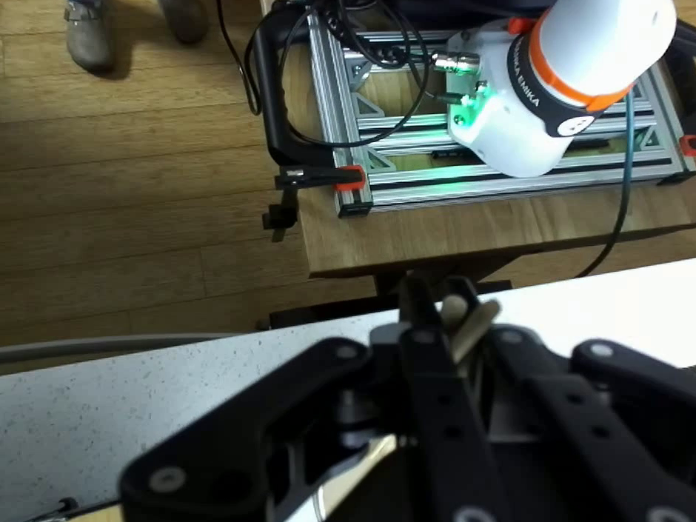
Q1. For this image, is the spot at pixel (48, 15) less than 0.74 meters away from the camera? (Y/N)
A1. N

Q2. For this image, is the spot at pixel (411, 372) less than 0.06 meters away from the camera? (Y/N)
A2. N

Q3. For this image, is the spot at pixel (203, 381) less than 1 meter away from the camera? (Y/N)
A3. Y

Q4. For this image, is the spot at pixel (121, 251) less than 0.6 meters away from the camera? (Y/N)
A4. N

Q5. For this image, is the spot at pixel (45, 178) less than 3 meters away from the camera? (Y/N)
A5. Y

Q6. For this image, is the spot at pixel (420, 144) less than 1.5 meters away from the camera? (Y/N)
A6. Y

